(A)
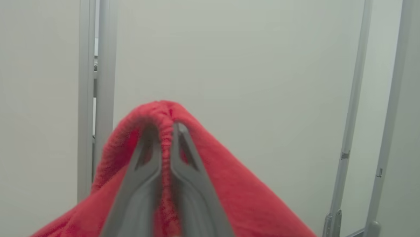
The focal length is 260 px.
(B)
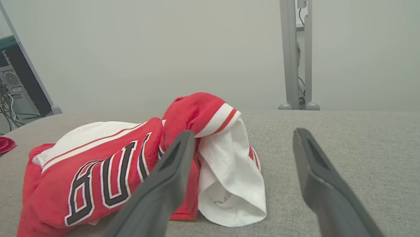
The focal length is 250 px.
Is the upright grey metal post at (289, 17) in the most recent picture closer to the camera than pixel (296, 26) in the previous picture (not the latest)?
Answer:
Yep.
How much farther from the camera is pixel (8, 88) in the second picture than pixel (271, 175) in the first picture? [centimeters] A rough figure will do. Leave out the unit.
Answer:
69
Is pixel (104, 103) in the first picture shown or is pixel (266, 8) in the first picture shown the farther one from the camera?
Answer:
pixel (266, 8) in the first picture shown
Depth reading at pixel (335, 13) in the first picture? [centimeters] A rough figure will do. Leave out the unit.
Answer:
96
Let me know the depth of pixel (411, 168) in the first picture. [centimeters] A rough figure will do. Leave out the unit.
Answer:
100
